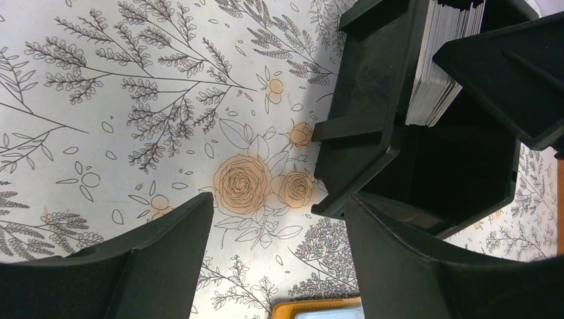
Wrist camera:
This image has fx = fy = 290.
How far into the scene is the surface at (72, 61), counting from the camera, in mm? approx. 148 mm
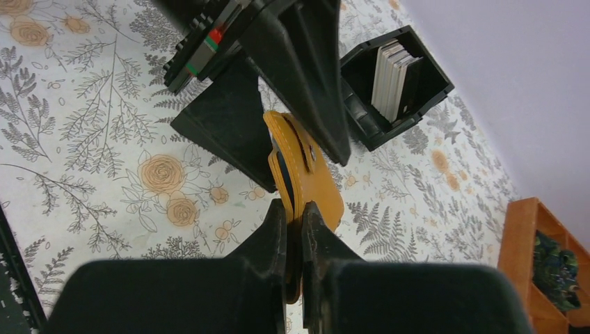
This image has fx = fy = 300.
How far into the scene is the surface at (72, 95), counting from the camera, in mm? approx. 272 mm
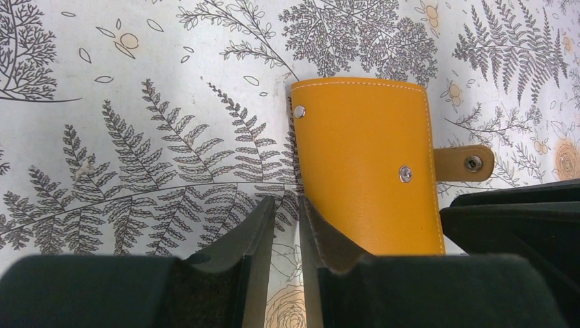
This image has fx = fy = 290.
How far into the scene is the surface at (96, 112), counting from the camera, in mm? approx. 126 mm
